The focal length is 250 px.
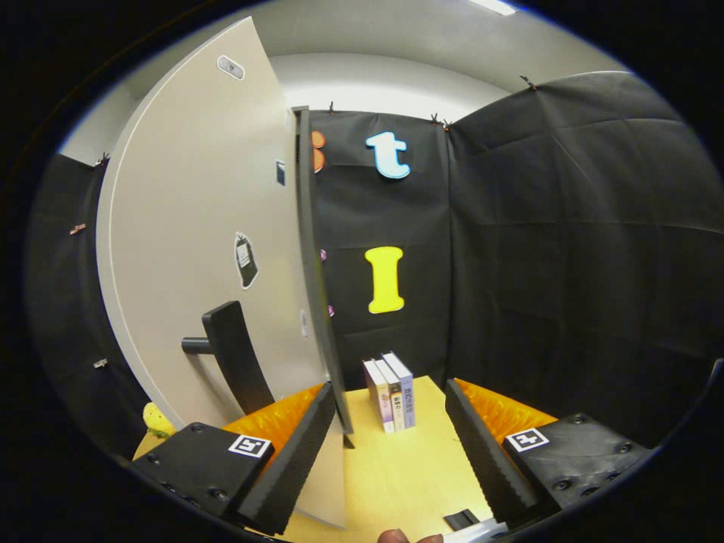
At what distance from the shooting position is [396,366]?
0.59 metres

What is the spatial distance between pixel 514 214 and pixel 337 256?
0.69 metres

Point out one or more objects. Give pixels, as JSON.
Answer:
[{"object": "black bar handle", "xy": [235, 354]}, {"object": "yellow tabletop", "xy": [397, 468]}]

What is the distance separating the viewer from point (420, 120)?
38.08 inches

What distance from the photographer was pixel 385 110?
3.110 ft

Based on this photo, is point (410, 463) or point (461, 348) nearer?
point (410, 463)

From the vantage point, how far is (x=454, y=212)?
1.02 metres

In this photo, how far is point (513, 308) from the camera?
0.79 metres

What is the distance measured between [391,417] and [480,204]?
945mm

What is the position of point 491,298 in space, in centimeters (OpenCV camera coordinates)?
(51.6, 12.0, 88.9)

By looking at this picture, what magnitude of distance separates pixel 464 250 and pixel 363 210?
46.7cm

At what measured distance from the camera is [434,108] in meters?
1.00

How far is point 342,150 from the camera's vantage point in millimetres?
888

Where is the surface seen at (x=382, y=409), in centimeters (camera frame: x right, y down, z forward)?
(4.5, 41.0, 54.5)

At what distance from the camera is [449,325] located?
105.5 cm

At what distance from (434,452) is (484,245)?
34.03 inches

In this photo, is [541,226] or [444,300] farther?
[444,300]
